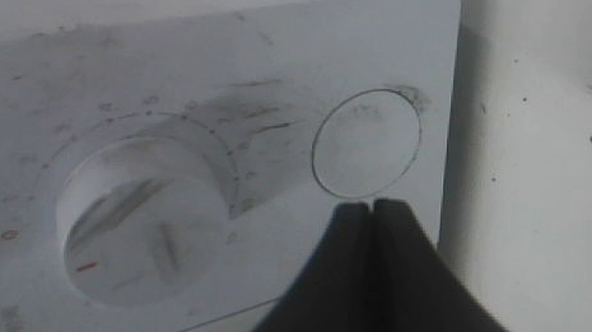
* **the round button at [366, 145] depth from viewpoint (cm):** 18.5
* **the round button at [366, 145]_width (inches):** 1.4
